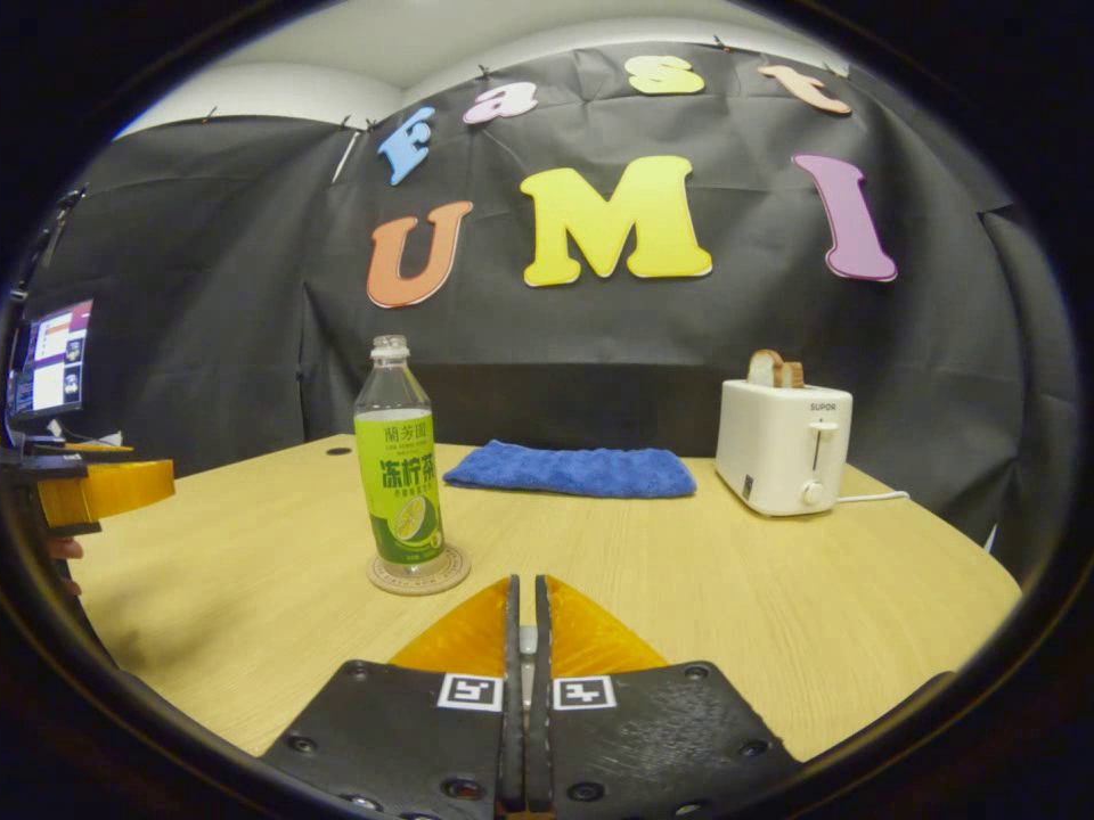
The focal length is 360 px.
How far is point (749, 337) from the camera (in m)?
0.511
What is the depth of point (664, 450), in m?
0.616
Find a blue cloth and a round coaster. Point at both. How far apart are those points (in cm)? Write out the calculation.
Blue cloth: at (607, 474), depth ≈ 49.6 cm
Round coaster: at (425, 584), depth ≈ 24.8 cm
Offset across the image ≈ 19.7 cm
Depth offset = 49.6 - 24.8 = 24.8 cm
Total distance = sqrt(offset across the image^2 + depth offset^2) = sqrt(19.7^2 + 24.8^2) = 31.7 cm
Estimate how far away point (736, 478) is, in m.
0.429
